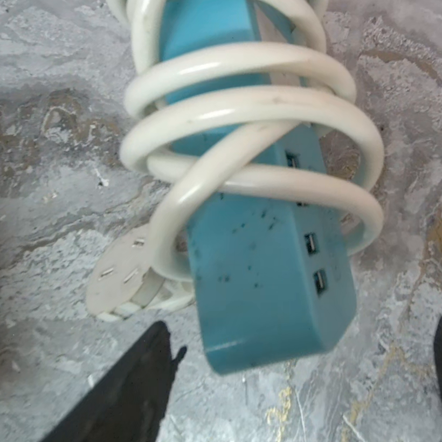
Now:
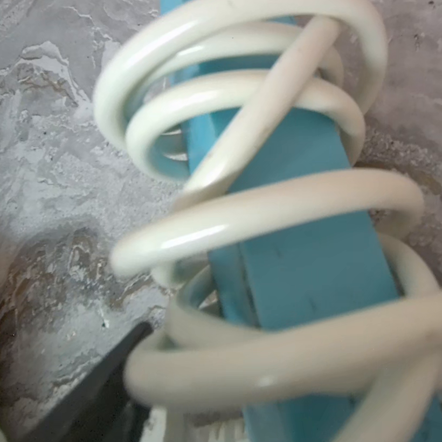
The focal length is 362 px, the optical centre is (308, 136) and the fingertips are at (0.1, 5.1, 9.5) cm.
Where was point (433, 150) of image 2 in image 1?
[433, 49]
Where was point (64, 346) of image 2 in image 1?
[39, 209]
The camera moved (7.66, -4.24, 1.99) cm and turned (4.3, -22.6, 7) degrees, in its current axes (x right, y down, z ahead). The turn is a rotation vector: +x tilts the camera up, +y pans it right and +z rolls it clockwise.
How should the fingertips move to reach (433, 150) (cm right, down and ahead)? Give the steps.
Match in image 1: (433, 49)
Lens distortion: small
With the camera's turn undone = (433, 49) rotated by (-4.3, 22.6, -7) degrees = (610, 31)
Disparity in x = 610 - 433 = 177 px
Pixels from centre = 610 - 308 = 302 px
Depth = (focal length * move right - pixels from centre * move ahead) / disparity = (362 * 7.66 - 302 * 1.99) / 177 = (2772.92 - 600.98) / 177 = 2171.94 / 177 = 12.3 cm
Right of the camera = (x - centre x) * depth / focal length = (433 - 308) * 12.3 / 362 = 4.2 cm
Down from the camera = (y - centre y) * depth / focal length = (150 - 136) * 12.3 / 362 = 0.5 cm
Offset = (right, down, depth) - fingertips = (4.2, 0.5, 12.3) - (0.1, 5.1, 9.5) = (4.1, -4.6, 2.8) cm
Between the fingers? no
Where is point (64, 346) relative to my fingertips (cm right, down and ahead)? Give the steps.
Match in image 1: (39, 209)
Lens distortion: small
With the camera's turn undone = (39, 209) rotated by (-4.3, 22.6, -7) degrees = (225, 242)
Disparity in x = 225 - 64 = 161 px
Pixels from centre = 225 - 308 = -83 px
Depth = (focal length * move right - pixels from centre * move ahead) / disparity = (362 * 7.66 - (-83) * 1.99) / 161 = (2772.92 - (-165.17)) / 161 = 2938.09 / 161 = 18.2 cm
Right of the camera: about -12.2 cm
Down from the camera: about 9.8 cm
Offset = (right, down, depth) - fingertips = (-12.2, 9.8, 18.2) - (0.1, 5.1, 9.5) = (-12.3, 4.7, 8.7) cm
Between the fingers? no
